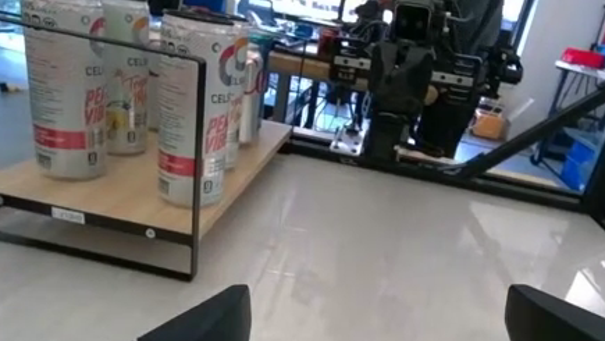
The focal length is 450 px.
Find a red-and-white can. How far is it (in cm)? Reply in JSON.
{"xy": [196, 34], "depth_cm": 33.4}
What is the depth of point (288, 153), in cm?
75.1
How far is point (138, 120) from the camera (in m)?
0.470
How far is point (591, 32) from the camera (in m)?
3.804
